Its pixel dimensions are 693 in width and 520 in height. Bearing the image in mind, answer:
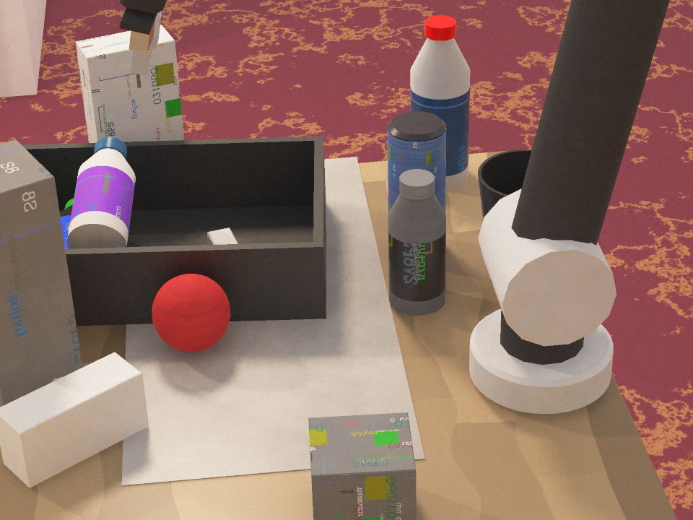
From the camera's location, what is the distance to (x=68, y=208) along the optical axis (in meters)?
1.445

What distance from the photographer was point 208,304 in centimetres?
129.4

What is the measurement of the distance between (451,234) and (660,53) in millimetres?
2015

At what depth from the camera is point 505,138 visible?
120.47 inches

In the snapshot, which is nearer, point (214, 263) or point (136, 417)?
point (136, 417)

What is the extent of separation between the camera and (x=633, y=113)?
1.145 m

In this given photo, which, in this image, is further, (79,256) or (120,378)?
(79,256)

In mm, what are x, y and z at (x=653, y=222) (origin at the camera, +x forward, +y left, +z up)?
(2781, -552, 68)

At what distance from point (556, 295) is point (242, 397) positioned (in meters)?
0.275

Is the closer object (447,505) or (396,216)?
(447,505)

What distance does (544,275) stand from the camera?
3.874 feet

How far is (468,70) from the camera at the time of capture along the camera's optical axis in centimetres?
150.8

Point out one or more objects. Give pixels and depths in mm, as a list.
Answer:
- ball [190, 313]: 1288 mm

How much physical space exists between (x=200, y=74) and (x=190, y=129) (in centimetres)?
25.5

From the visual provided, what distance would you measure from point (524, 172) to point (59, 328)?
0.438 metres

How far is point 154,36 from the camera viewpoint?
3.602ft

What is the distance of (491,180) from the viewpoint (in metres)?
1.386

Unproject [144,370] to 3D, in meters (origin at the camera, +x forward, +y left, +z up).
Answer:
(1.310, 0.171, -0.093)
